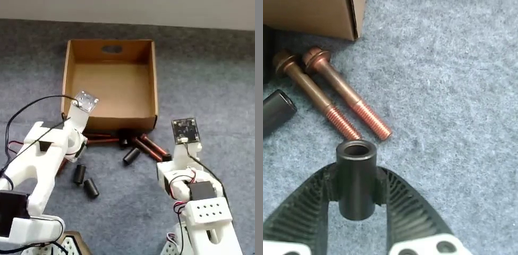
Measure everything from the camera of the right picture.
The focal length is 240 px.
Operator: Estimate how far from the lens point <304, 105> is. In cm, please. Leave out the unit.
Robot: 15.7
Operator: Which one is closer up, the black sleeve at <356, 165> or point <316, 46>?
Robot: black sleeve at <356, 165>
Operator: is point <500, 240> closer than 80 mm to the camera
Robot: Nope
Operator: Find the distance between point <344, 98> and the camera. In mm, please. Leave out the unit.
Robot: 152
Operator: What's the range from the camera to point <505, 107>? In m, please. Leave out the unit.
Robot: 0.164
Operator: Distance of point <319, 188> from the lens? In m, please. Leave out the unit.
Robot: 0.103
